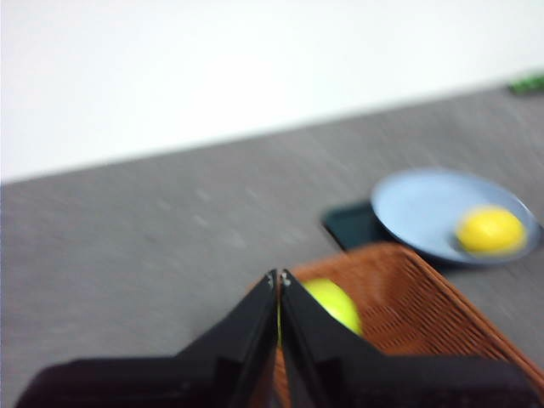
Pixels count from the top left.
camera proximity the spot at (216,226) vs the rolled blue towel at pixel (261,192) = Can't see any rolled blue towel.
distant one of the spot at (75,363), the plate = plate
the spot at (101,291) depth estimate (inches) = 18.6
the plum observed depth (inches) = Plum not visible.
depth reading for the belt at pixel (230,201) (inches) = Not in view.
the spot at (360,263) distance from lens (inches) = 16.2
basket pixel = (407,297)
